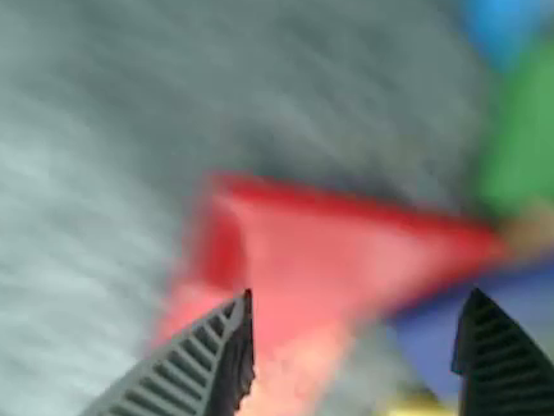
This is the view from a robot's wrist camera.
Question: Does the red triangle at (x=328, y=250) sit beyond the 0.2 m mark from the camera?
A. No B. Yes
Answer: A

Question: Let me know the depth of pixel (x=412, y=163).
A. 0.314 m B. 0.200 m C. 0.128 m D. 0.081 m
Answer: C

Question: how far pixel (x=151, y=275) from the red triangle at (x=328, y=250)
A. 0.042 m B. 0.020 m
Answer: A

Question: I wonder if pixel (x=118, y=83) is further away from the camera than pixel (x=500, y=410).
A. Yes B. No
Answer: A

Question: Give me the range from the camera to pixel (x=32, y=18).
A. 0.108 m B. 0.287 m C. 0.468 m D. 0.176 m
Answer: A

